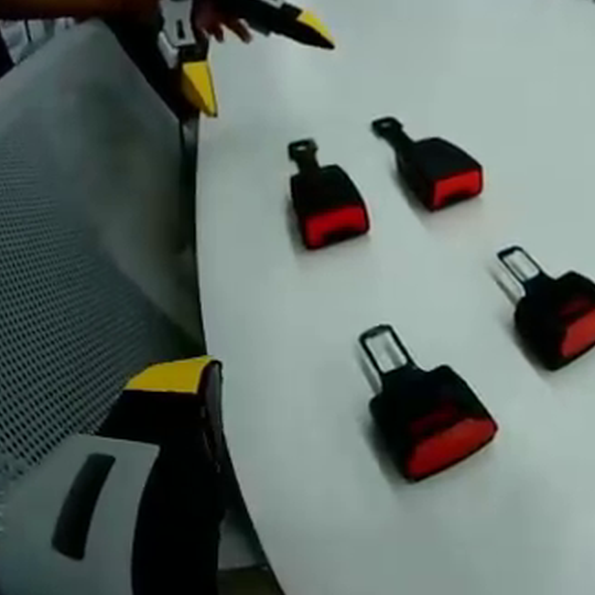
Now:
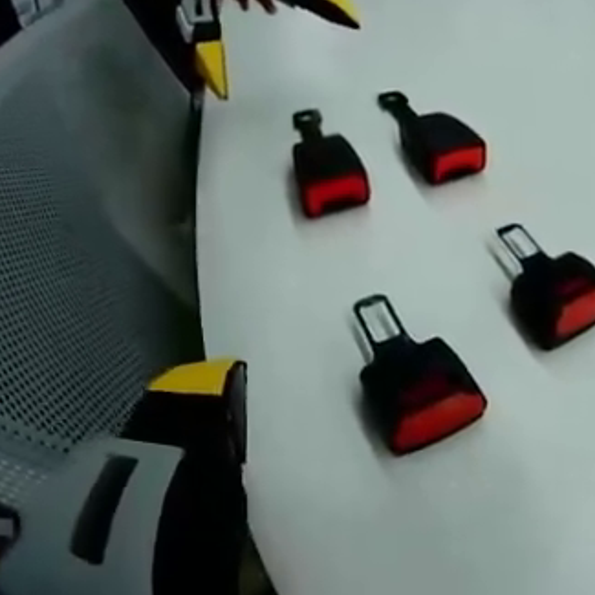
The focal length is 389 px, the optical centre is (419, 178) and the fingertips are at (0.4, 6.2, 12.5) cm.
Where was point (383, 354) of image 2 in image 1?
[391, 383]
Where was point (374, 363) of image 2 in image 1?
[383, 393]
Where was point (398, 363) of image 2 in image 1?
[406, 392]
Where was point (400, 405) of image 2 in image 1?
[411, 433]
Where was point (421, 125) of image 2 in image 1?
[418, 151]
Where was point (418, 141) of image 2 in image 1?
[415, 168]
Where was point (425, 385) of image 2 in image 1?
[435, 413]
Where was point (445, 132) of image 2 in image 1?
[442, 158]
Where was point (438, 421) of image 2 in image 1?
[449, 448]
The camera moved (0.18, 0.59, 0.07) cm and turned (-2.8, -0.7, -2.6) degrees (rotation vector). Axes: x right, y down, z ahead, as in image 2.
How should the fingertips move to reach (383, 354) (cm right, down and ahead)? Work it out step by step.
Match in image 1: (391, 383)
Lens distortion: too large to triangulate
Depth by eye ≈ 18.2 cm
Right of the camera ≈ -1.8 cm
Down from the camera ≈ 8.9 cm
Offset = (right, down, depth) - fingertips = (-1.8, 8.9, 18.2) - (0.4, 6.2, 12.5) = (-2.2, 2.7, 5.7) cm
Between the fingers? no
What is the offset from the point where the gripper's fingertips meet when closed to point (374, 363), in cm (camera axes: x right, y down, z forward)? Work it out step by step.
Match in image 1: (383, 393)
Lens distortion: too large to triangulate
Depth by eye ≈ 17.9 cm
Right of the camera ≈ -2.3 cm
Down from the camera ≈ 9.3 cm
Offset = (right, down, depth) - fingertips = (-2.3, 9.3, 17.9) - (0.4, 6.2, 12.5) = (-2.7, 3.1, 5.4) cm
Between the fingers? no
